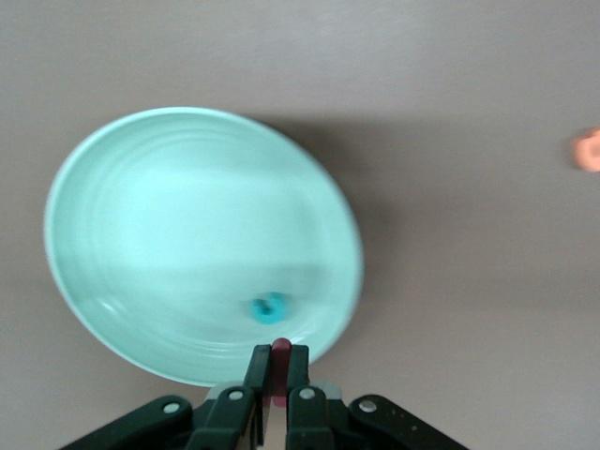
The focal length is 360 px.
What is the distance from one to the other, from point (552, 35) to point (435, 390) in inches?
10.17

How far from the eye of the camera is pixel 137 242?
0.25 meters

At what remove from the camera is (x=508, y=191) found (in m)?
0.23

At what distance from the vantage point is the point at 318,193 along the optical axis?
0.22 m

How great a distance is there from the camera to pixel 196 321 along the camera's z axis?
0.27 m

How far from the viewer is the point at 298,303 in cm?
25.8

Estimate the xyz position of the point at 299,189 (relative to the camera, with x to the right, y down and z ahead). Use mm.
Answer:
(-2, -24, 225)

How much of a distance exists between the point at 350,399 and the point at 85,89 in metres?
0.29

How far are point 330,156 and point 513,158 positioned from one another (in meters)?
0.11

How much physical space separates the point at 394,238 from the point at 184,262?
0.14 m

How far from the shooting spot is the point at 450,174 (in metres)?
0.23

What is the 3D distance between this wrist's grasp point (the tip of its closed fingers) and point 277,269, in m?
0.09

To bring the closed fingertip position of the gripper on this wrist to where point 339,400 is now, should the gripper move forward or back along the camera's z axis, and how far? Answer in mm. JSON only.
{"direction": "back", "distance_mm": 41}

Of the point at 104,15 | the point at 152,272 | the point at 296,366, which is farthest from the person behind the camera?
the point at 152,272

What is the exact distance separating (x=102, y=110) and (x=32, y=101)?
0.139 ft

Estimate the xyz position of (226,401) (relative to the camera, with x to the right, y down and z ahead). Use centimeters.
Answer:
(-2.4, 5.4, 11.4)

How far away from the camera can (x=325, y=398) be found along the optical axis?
0.12m

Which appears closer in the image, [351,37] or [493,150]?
[351,37]

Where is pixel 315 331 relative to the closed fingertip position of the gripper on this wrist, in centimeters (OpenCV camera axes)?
(1.9, 1.0, 9.1)

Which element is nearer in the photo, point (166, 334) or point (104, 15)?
point (104, 15)

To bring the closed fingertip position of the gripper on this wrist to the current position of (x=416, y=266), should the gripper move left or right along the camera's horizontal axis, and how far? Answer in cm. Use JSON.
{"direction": "right", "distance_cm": 8.9}

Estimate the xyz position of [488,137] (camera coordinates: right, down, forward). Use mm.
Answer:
(111, -55, 216)

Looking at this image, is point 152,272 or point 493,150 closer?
point 493,150

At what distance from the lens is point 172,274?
10.06 inches

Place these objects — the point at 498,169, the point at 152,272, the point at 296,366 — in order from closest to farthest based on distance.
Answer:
the point at 296,366 < the point at 498,169 < the point at 152,272

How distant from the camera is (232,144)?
214 millimetres

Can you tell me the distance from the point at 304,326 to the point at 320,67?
17.0 cm
